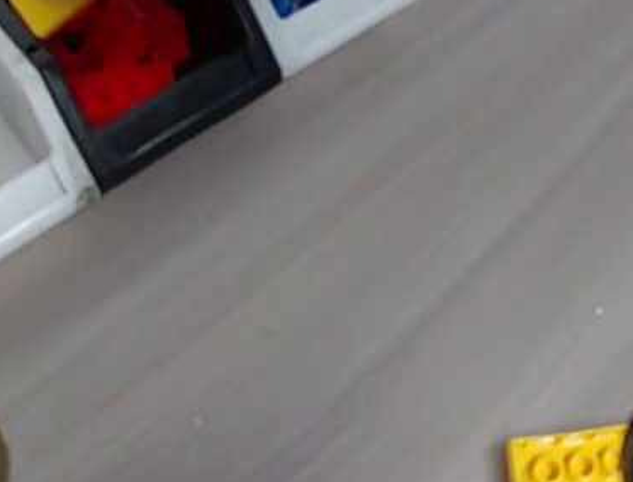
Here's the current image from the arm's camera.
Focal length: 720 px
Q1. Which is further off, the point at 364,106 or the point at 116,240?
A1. the point at 364,106

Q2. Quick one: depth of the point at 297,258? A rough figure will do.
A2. roughly 35 centimetres

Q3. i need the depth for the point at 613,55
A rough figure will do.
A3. roughly 44 centimetres

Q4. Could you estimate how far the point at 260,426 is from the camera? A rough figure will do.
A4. roughly 30 centimetres

